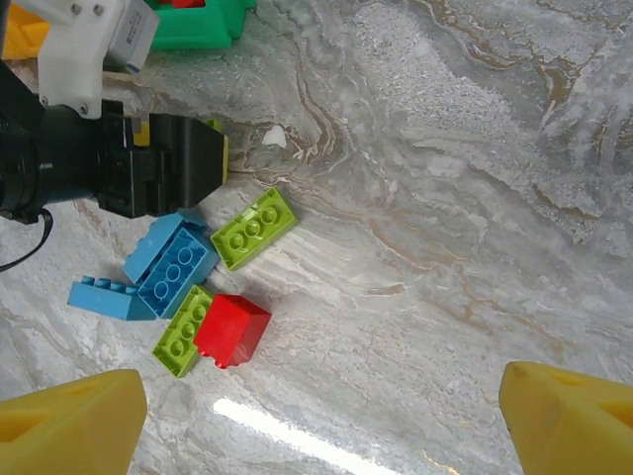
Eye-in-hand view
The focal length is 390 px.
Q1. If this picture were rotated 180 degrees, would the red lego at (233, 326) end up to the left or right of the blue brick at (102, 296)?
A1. left

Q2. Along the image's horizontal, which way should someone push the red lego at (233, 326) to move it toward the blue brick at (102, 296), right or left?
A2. left

